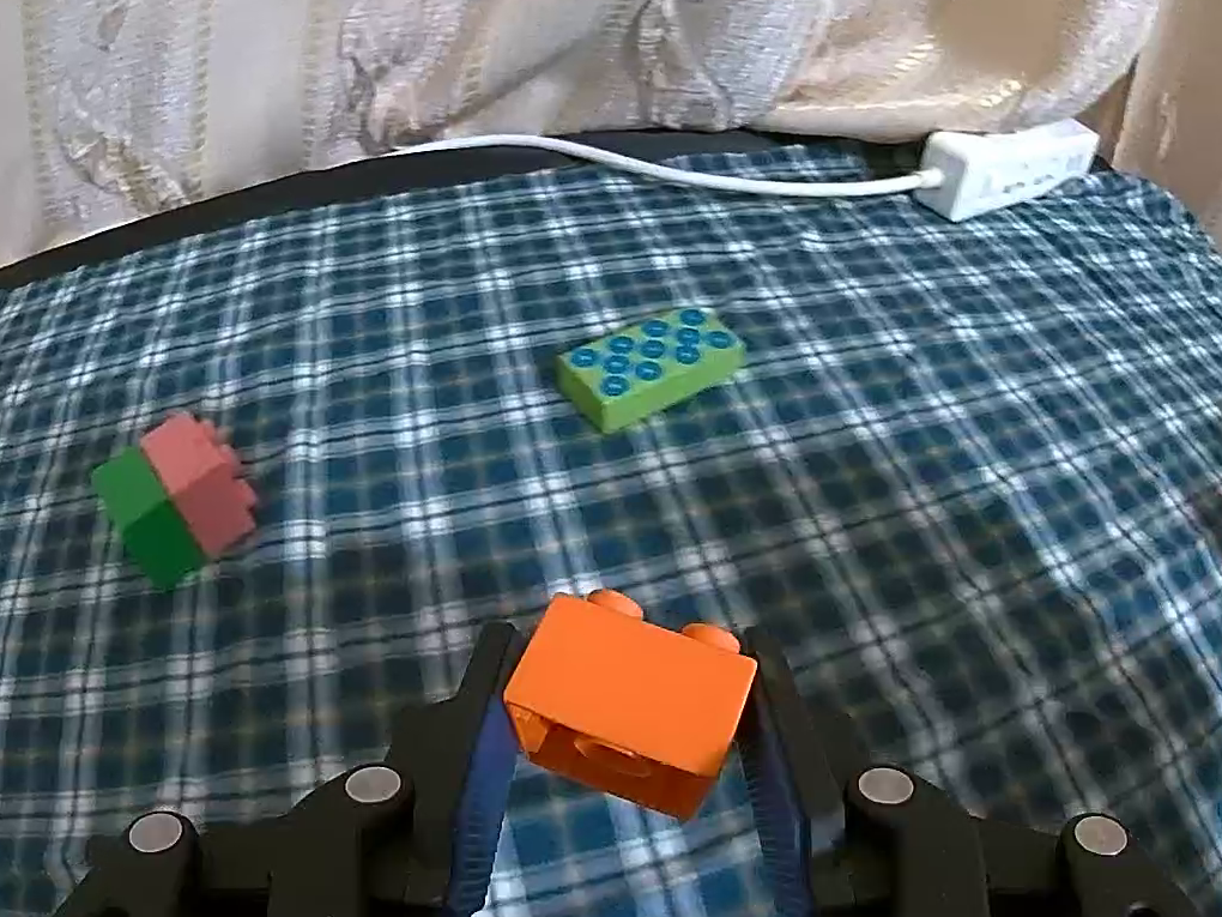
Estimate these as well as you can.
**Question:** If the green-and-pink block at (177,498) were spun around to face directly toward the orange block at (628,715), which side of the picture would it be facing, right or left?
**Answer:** Right

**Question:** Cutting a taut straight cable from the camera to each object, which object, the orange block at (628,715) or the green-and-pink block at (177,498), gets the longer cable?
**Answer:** The green-and-pink block

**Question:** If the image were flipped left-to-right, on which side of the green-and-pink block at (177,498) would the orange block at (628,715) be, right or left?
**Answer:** Left

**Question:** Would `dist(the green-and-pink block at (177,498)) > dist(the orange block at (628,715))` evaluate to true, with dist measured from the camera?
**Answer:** Yes

